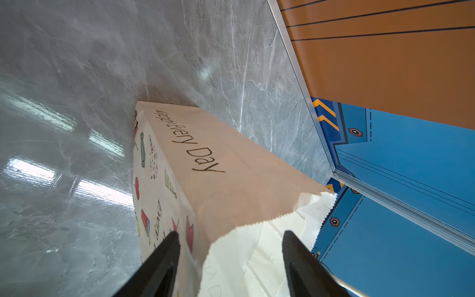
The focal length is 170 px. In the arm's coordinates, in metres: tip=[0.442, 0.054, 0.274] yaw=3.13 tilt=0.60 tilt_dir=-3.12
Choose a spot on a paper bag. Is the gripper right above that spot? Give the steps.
Paper bag: at (182, 161)
Spot straight below the gripper: (147, 119)
Error right in the picture ≈ -0.004 m
Error up in the picture ≈ 0.019 m, after correcting for the viewing angle (in raw pixels, the point is below the landing spot)
Picture right, in the arm's axes = (cos(yaw), sin(yaw)) = (cos(3.13), sin(3.13)) = (-1.000, 0.012)
Picture up, in the arm's axes = (-sin(yaw), cos(yaw)) = (-0.012, -1.000)
Move = error right × picture right + error up × picture up = -0.004 × (-1.000, 0.012) + 0.019 × (-0.012, -1.000) = (0.004, -0.019) m
Goal = tip + move = (0.442, 0.054) + (0.004, -0.019) = (0.446, 0.035) m
Length of the move = √(0.004² + (-0.019)²) = 0.019 m
Lined up (within 0.02 m)? 0.019 < 0.02, so yes
